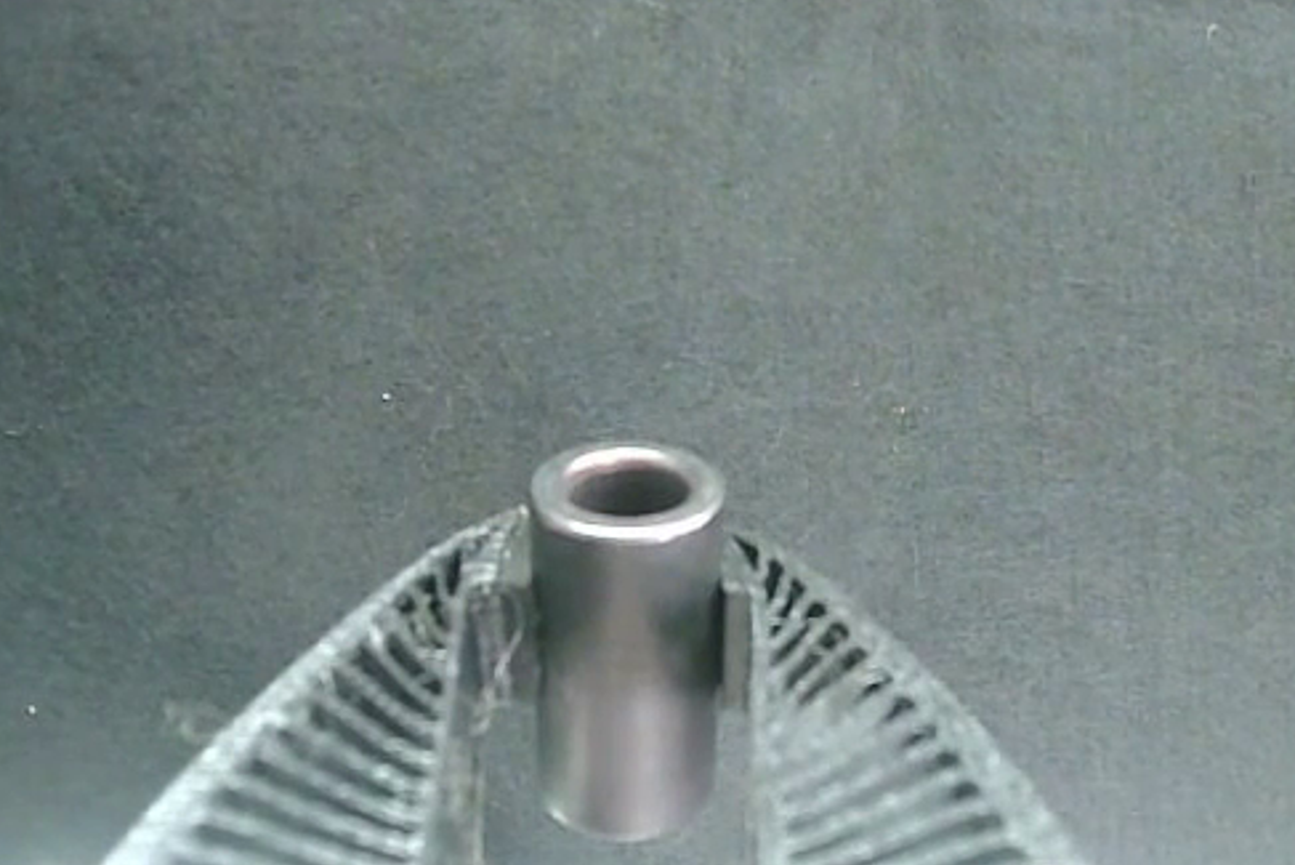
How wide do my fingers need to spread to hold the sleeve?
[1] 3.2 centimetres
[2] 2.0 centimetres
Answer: [2]
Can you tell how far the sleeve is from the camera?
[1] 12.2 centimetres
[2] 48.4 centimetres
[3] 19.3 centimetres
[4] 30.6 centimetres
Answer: [1]
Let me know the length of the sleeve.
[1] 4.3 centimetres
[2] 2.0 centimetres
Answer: [1]
